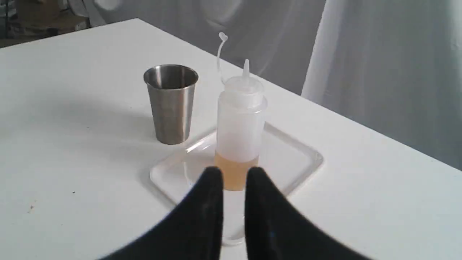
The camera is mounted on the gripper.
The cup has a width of 70 millimeters.
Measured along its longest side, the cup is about 137 millimeters.
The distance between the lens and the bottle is 427 millimeters.
